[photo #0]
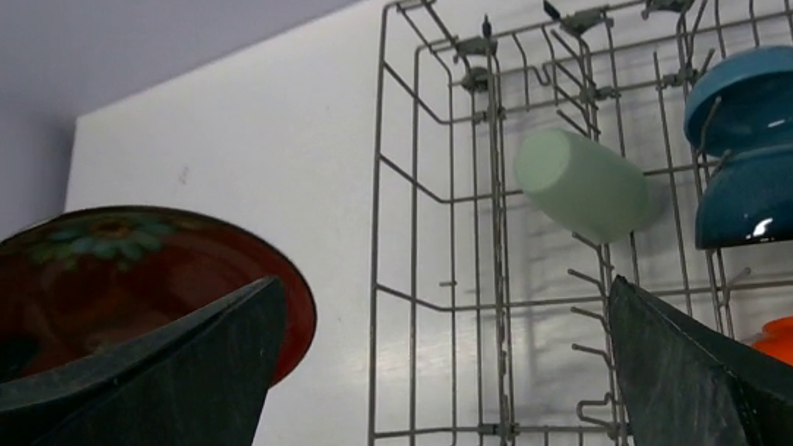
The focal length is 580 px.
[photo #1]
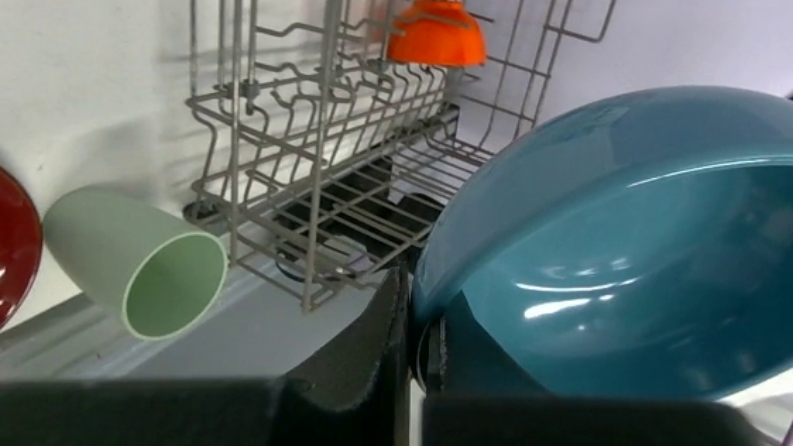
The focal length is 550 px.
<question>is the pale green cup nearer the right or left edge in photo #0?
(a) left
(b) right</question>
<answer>b</answer>
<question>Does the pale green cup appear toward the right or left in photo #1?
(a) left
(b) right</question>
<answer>a</answer>
